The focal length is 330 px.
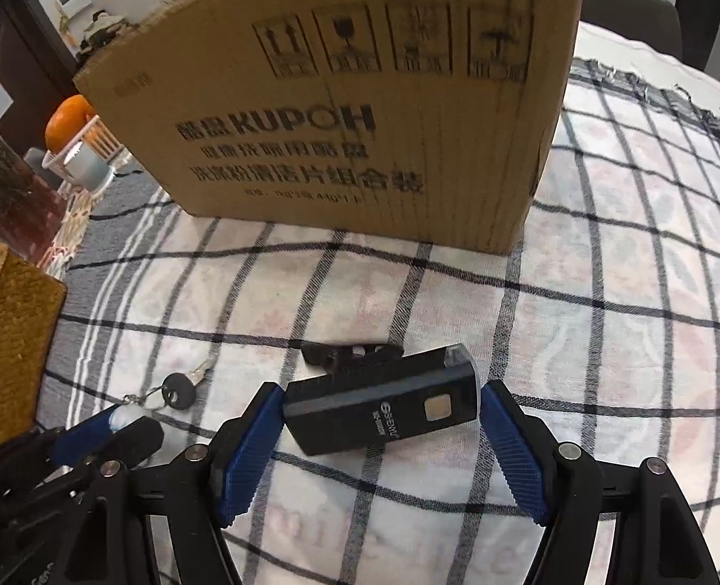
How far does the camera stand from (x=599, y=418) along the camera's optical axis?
12.0cm

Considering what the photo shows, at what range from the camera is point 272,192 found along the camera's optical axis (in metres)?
0.170

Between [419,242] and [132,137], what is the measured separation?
0.184 meters

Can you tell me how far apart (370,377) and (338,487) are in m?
0.070

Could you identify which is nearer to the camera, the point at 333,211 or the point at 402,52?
the point at 402,52

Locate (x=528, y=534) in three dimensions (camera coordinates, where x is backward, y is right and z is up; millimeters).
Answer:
(-107, 77, -113)

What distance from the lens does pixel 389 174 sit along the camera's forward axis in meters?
0.131

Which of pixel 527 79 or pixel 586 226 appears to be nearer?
pixel 527 79

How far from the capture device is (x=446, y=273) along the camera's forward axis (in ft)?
0.555

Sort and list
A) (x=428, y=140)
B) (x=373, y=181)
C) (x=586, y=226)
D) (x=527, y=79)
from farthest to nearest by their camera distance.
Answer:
(x=586, y=226) > (x=373, y=181) > (x=428, y=140) > (x=527, y=79)

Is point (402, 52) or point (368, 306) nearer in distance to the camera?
point (402, 52)

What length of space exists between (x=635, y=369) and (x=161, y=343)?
28.8 cm

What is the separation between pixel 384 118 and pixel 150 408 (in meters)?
0.211

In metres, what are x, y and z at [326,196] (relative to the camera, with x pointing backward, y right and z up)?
(-0.160, -0.017, 0.048)

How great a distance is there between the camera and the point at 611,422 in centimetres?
11.7

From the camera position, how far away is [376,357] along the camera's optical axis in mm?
153

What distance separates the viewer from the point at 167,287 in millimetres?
210

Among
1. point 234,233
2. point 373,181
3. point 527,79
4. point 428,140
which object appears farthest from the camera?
point 234,233

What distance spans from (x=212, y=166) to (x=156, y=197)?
0.154 metres

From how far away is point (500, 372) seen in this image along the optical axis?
14.2 cm

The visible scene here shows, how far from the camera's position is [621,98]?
0.673 ft

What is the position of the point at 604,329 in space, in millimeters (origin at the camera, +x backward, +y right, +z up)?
(-136, 128, -19)
